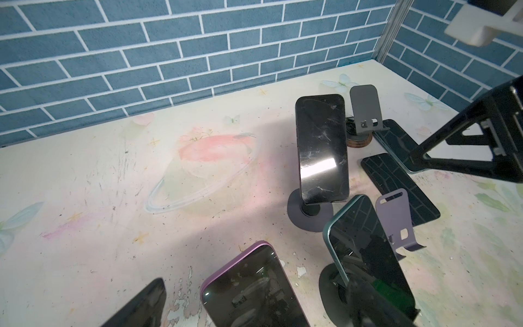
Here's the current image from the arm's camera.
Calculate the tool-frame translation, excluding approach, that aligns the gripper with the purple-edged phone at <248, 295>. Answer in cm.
left by 0.4 cm / down by 6.6 cm
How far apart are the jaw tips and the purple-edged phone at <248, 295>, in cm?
7.6 cm
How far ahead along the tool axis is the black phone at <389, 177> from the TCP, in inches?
10.4 in
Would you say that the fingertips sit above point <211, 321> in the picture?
yes
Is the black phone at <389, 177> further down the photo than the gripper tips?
no
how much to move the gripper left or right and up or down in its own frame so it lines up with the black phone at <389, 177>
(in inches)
right by 10.9 in / down by 3.0 in
